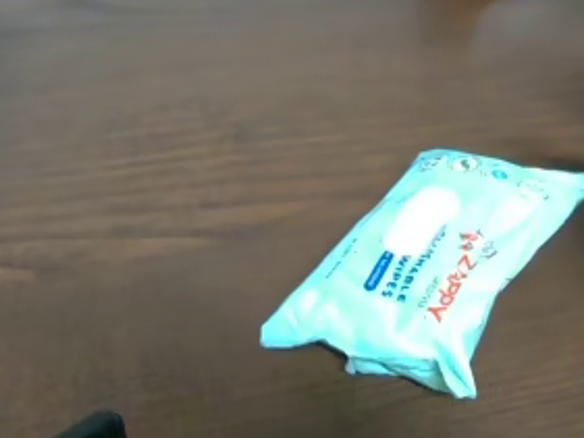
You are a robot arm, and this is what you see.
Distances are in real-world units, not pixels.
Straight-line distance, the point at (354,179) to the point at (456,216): 3 inches.
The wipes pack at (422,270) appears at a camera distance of 10 inches.
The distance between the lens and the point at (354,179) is 13 inches.
